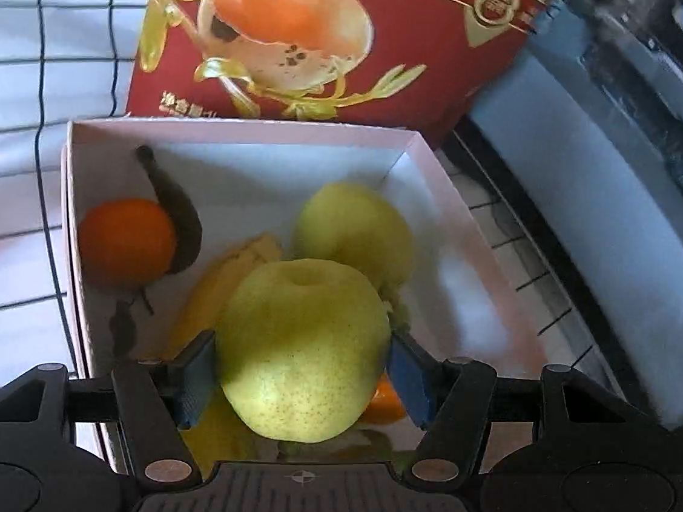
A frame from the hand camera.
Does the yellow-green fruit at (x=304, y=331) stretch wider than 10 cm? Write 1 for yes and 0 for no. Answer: 0
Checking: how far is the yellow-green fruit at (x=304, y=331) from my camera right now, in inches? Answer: 4.8
